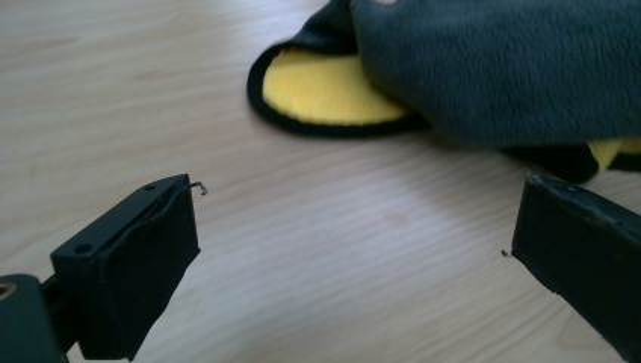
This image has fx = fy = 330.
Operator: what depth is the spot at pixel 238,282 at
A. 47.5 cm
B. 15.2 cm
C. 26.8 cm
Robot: B. 15.2 cm
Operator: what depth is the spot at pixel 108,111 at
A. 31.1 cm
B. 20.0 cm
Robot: B. 20.0 cm
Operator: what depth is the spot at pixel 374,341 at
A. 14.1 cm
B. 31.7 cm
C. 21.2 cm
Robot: A. 14.1 cm
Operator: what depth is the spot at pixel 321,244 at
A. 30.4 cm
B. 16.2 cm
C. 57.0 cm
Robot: B. 16.2 cm
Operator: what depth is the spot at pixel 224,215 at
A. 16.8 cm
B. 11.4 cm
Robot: A. 16.8 cm
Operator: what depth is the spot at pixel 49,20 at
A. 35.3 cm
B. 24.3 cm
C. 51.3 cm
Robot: B. 24.3 cm
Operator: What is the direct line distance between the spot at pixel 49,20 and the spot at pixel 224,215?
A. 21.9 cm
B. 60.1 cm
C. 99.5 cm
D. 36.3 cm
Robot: A. 21.9 cm
